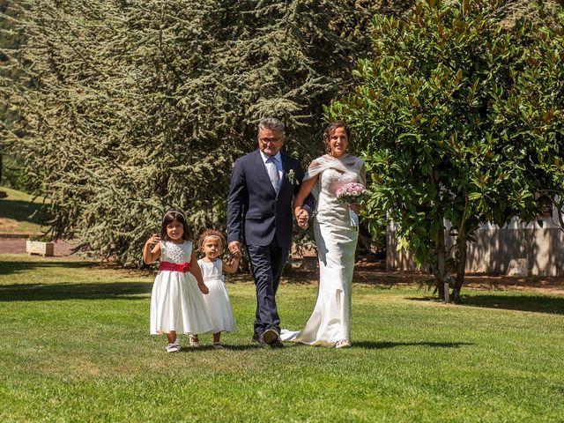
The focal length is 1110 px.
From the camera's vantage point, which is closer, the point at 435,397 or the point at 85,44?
the point at 435,397

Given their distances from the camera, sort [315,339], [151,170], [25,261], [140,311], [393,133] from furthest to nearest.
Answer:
1. [25,261]
2. [151,170]
3. [393,133]
4. [140,311]
5. [315,339]

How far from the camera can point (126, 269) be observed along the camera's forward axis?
104 feet

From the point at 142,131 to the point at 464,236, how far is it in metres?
9.66

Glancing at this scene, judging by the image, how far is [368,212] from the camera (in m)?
20.2

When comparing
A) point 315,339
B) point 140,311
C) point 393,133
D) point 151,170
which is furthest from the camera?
point 151,170

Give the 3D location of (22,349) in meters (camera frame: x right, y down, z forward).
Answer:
(-2.51, 1.33, 10.71)

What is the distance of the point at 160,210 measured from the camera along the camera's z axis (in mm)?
26562

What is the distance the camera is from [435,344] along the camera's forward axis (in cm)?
1164

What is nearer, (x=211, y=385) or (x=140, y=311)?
(x=211, y=385)

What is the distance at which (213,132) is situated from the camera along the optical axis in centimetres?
2620

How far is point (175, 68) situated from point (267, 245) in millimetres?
16887

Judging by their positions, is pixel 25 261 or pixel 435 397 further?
pixel 25 261

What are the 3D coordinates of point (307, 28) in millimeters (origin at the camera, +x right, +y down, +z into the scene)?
(646, -4546, 27531)

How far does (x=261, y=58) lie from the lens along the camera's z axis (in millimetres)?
26953

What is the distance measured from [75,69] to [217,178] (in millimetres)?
7764

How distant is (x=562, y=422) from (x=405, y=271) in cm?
2472

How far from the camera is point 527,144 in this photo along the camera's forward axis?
18984 millimetres

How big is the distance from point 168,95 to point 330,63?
437 cm

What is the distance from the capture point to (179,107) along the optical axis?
86.9 feet

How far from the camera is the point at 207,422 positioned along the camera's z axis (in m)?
6.82

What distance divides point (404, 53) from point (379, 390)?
12.8 metres

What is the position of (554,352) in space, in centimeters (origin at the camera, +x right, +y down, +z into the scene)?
(286, 147, 1161)
